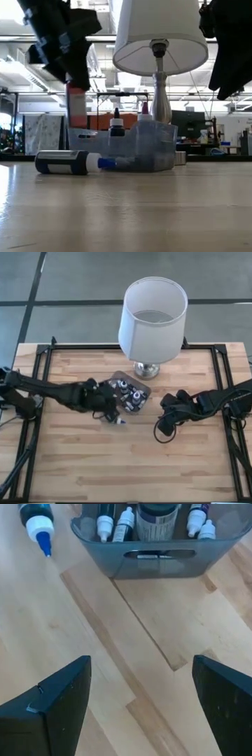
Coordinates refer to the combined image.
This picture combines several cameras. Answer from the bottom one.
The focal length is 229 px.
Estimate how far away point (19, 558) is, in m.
0.259
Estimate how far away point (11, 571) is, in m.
0.256
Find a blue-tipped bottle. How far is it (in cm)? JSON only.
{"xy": [37, 523], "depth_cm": 23.3}
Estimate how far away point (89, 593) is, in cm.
24.5
